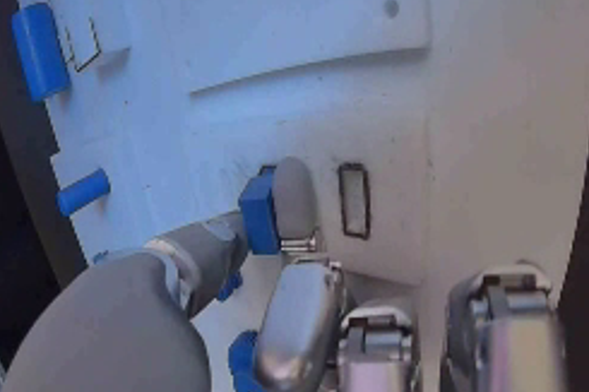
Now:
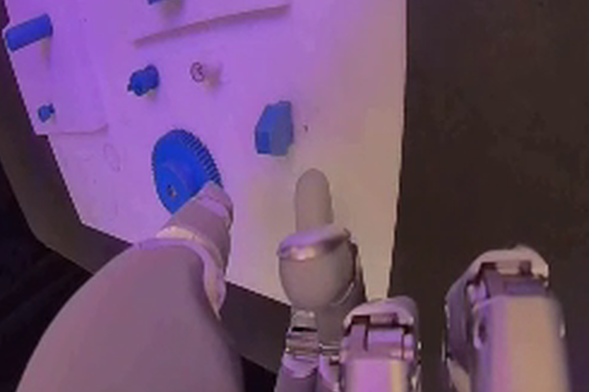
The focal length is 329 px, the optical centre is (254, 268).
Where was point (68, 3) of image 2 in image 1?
[128, 164]
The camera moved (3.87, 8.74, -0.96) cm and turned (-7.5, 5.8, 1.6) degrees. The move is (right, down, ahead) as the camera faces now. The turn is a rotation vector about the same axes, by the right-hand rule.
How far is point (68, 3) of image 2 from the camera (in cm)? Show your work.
Match in image 1: (128, 164)
Lens distortion: too large to triangulate
Depth ≈ 20.1 cm
